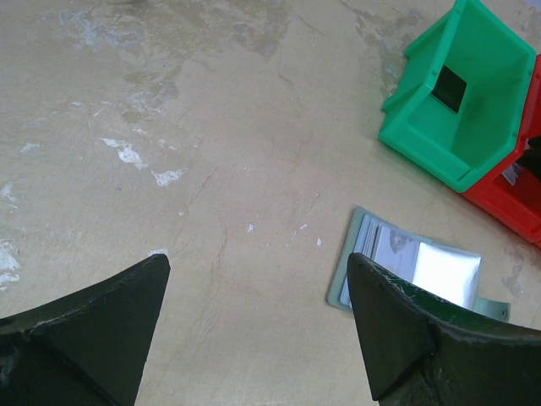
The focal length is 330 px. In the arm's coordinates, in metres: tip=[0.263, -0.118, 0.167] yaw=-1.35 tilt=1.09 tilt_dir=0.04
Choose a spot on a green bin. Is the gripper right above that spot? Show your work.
Green bin: at (453, 110)
Where the gripper would land: (207, 270)
Error right in the picture ≈ 0.301 m
Error up in the picture ≈ 0.203 m
Picture right, in the arm's axes = (cos(yaw), sin(yaw)) = (cos(-1.35), sin(-1.35)) = (0.219, -0.976)
Picture up, in the arm's axes = (-sin(yaw), cos(yaw)) = (0.976, 0.219)
Move = error right × picture right + error up × picture up = 0.301 × (0.219, -0.976) + 0.203 × (0.976, 0.219) = (0.264, -0.249) m
Goal = tip + move = (0.263, -0.118) + (0.264, -0.249) = (0.527, -0.367) m
Length of the move = √(0.264² + (-0.249)²) = 0.363 m
Lined up (within 0.02 m)? 0.363 ≥ 0.02, so no
